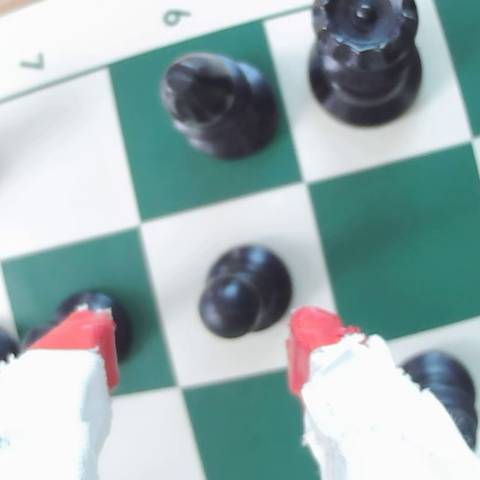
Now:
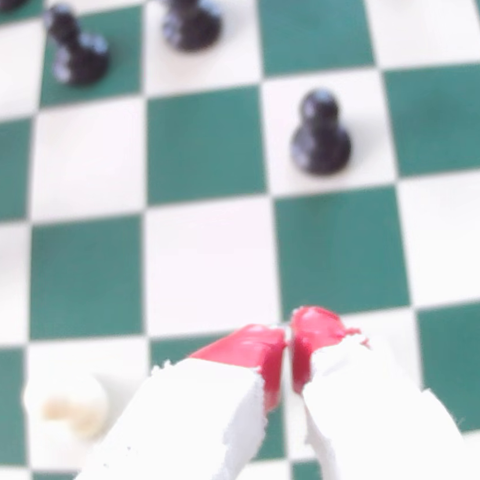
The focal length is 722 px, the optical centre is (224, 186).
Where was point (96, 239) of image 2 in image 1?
out of view
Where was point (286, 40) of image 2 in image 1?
out of view
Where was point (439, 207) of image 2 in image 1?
out of view
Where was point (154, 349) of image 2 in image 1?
out of view
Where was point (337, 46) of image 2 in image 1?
out of view
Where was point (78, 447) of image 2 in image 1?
out of view
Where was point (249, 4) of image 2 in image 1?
out of view
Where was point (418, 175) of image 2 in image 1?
out of view
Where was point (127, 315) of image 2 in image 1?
out of view
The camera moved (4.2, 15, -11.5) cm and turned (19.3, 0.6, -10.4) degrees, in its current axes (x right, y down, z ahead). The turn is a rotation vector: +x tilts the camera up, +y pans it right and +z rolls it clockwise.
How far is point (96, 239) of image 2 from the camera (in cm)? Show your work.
Match in image 1: out of view, so can't triangulate
Estimated depth ≈ 21.2 cm
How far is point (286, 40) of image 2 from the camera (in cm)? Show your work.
Match in image 1: out of view, so can't triangulate
Estimated depth ≈ 22.9 cm
